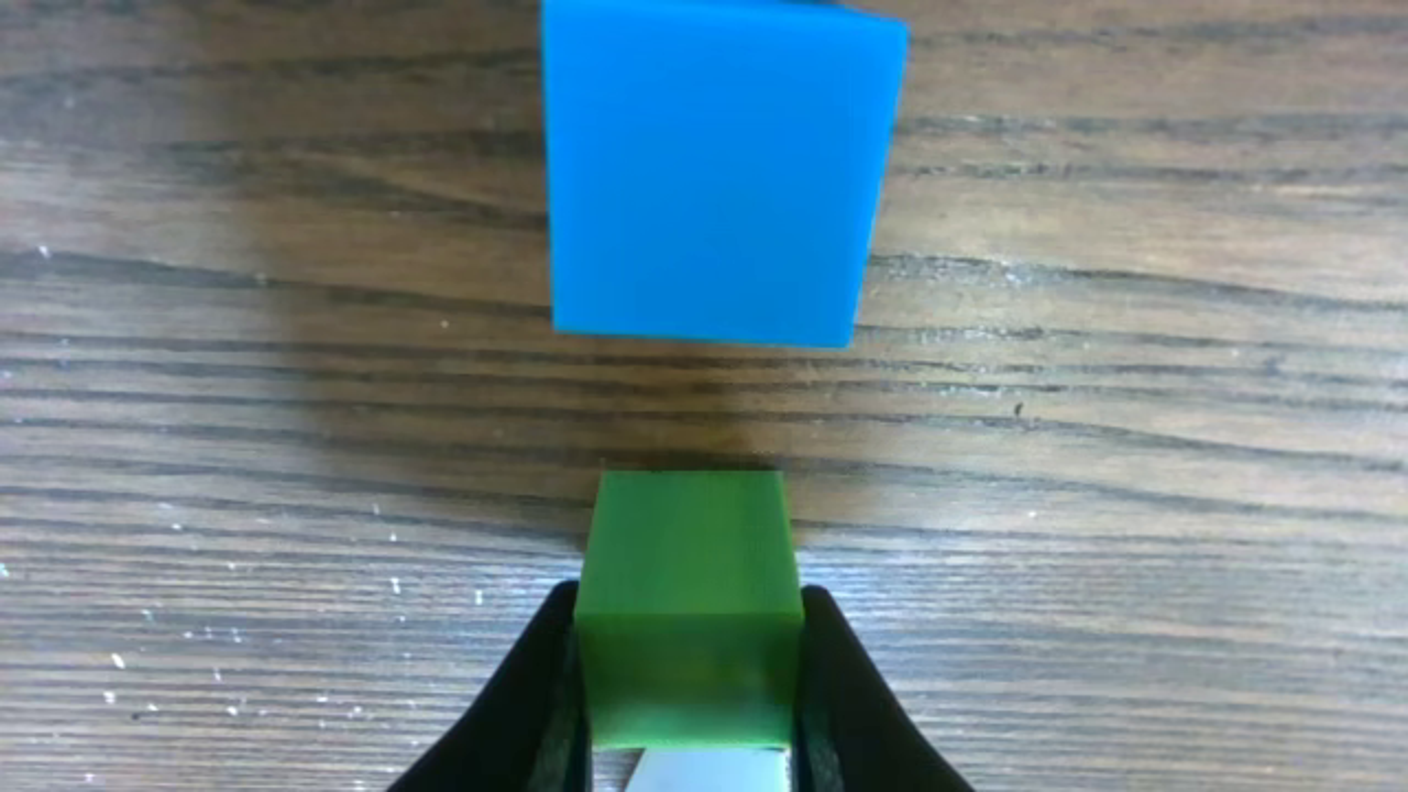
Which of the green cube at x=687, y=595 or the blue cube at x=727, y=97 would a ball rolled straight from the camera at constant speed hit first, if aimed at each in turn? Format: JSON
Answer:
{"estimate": "the blue cube"}
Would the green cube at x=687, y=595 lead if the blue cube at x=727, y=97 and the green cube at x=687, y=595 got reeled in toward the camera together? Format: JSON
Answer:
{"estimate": "no"}
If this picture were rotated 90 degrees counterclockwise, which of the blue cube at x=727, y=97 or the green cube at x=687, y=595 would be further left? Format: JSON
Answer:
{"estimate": "the blue cube"}
